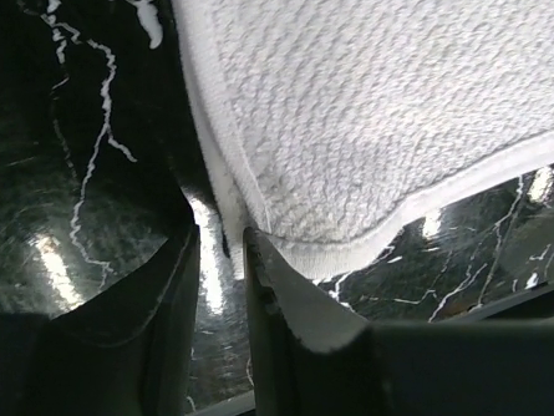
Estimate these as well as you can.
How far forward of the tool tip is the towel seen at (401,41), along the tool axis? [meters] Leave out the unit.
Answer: 0.029
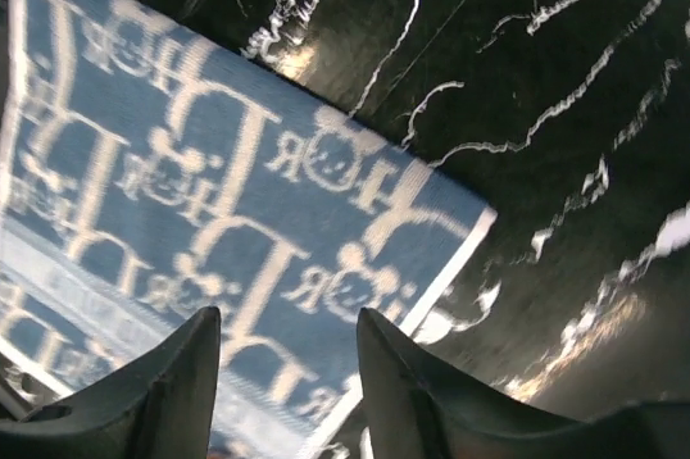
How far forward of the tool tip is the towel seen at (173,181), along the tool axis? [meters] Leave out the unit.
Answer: 0.114
